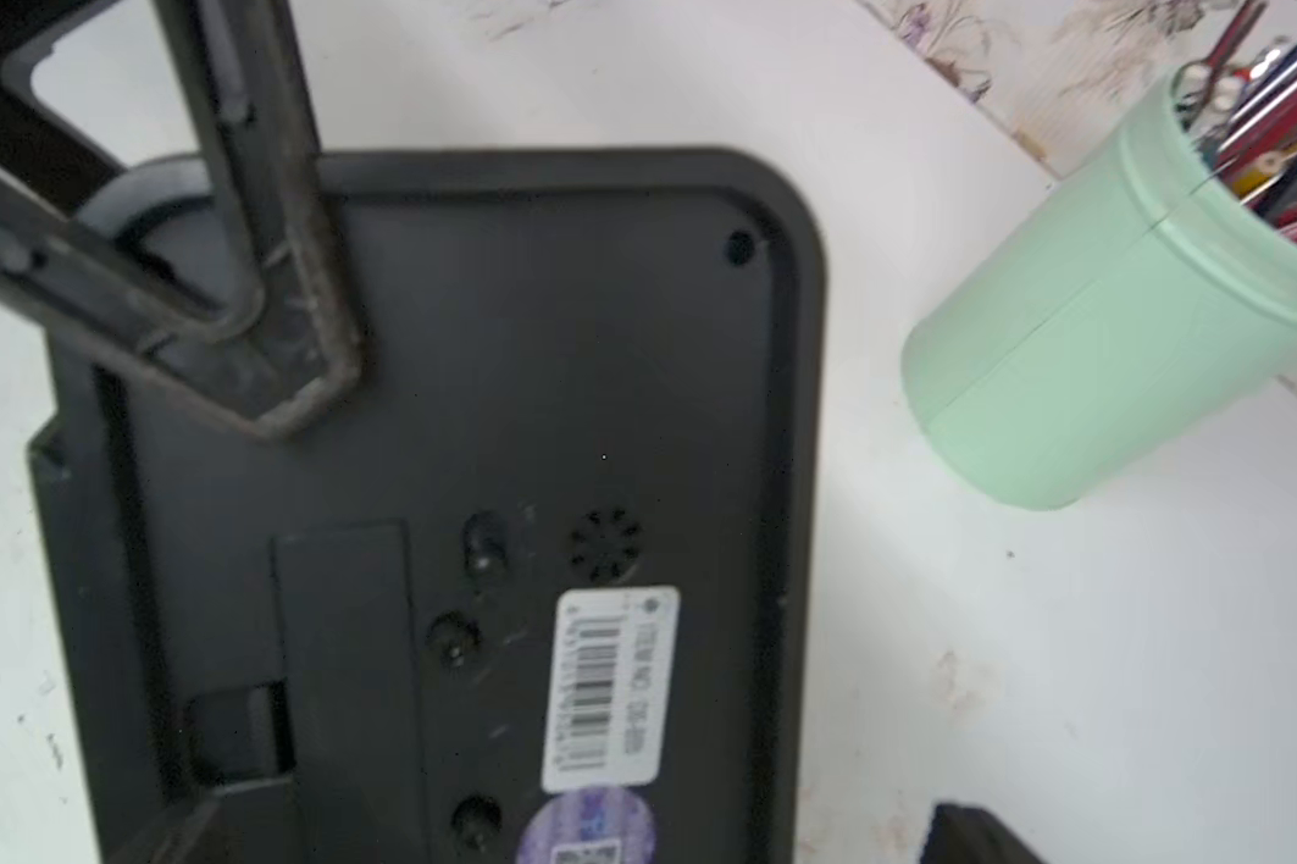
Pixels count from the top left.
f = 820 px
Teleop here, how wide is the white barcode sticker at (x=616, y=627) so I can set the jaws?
It's about 0.7 in across.
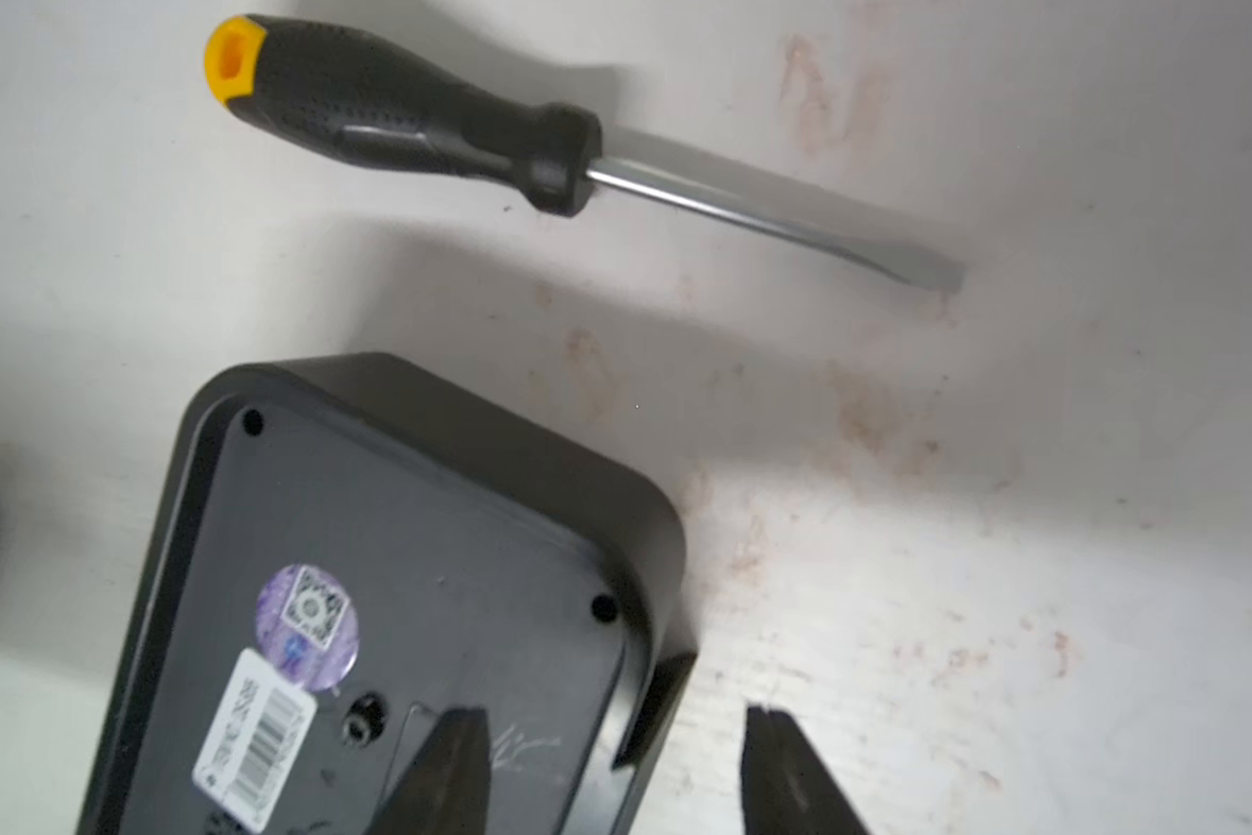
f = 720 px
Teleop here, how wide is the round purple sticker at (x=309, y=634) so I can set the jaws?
It's about 0.9 in across.
